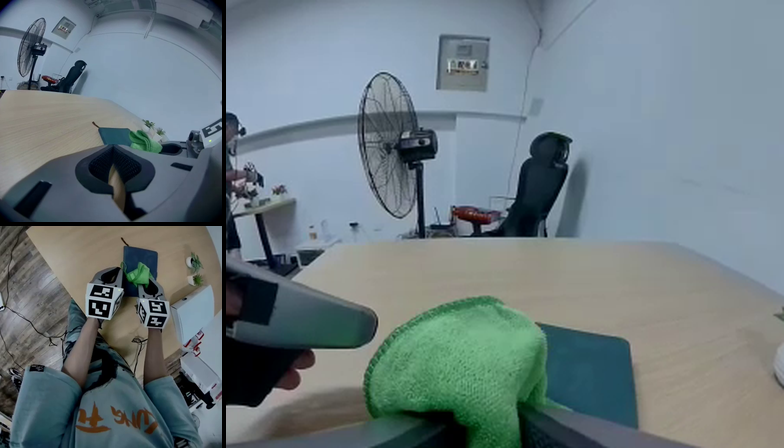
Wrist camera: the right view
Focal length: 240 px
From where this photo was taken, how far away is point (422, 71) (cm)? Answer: Approximately 204.2 centimetres.
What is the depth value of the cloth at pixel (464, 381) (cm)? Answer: It's 6.5 centimetres away.
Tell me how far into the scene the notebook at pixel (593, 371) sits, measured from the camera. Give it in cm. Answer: The camera is 14.3 centimetres from the notebook at pixel (593, 371).
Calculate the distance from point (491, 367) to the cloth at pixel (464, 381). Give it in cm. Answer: I get 1.2 centimetres.
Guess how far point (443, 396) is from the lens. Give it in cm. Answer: 6.1 centimetres, roughly.
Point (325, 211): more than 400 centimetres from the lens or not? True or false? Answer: false
